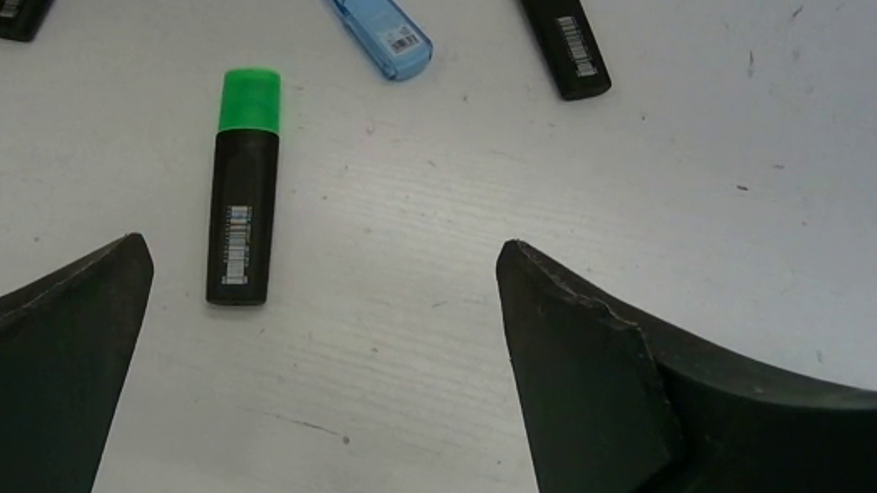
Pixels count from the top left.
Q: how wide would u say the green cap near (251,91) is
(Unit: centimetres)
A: 2.5 cm
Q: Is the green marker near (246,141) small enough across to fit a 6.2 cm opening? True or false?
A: True
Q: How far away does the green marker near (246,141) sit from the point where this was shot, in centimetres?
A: 27.7 cm
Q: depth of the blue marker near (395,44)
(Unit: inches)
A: 11.8 in
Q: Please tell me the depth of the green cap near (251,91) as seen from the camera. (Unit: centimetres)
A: 28.7 cm
